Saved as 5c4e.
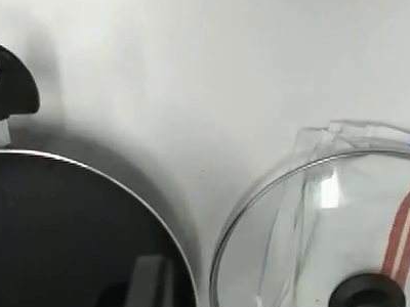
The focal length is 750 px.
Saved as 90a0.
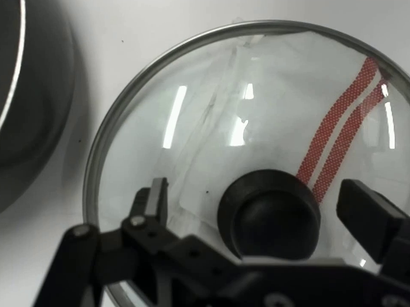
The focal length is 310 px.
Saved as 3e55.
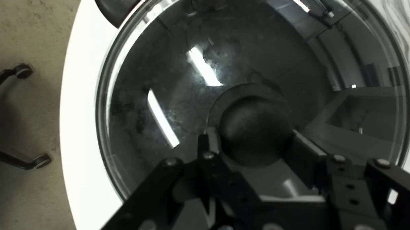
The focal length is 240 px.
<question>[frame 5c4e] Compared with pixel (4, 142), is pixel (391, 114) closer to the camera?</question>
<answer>No.</answer>
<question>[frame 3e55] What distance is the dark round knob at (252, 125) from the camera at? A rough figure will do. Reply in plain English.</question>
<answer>Approximately 16 cm.</answer>
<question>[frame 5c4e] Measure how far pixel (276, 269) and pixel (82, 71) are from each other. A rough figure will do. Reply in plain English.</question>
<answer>Somewhere around 22 cm.</answer>
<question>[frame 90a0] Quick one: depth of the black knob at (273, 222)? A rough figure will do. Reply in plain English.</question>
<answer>18 cm, roughly.</answer>
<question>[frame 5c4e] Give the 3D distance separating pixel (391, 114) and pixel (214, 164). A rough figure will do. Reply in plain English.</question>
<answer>Around 15 cm.</answer>
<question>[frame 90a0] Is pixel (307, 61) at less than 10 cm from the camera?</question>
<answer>No.</answer>
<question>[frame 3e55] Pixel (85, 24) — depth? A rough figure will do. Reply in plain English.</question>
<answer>32 cm from the camera.</answer>
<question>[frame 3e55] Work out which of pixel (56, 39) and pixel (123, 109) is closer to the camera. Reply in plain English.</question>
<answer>Pixel (123, 109).</answer>
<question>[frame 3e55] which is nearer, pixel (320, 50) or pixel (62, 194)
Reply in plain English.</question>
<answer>It looks like pixel (320, 50) is nearer.</answer>
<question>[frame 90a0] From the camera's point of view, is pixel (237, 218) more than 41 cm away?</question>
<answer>No.</answer>
